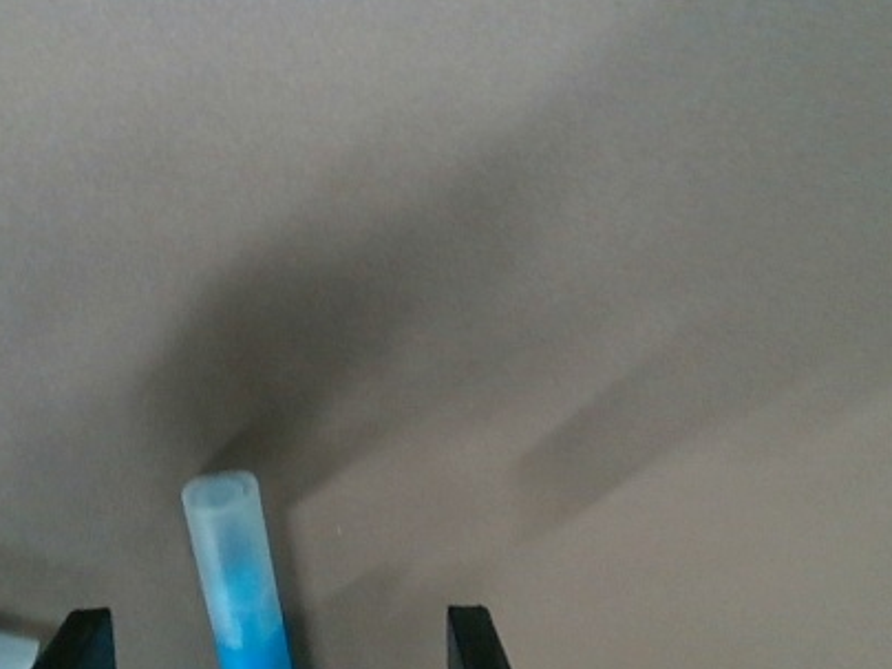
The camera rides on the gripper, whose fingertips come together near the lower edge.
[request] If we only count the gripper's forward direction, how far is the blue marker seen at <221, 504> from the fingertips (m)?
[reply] 0.014
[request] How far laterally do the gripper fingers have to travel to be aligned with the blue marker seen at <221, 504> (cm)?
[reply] left: 1.2
